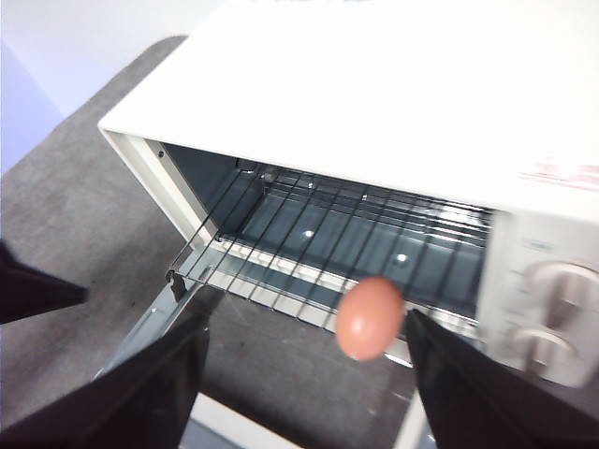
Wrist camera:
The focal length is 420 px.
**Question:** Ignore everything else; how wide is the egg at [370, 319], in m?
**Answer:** 0.063 m

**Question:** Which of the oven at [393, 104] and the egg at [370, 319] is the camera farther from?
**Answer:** the egg

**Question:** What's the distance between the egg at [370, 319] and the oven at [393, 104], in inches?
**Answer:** 5.7 in

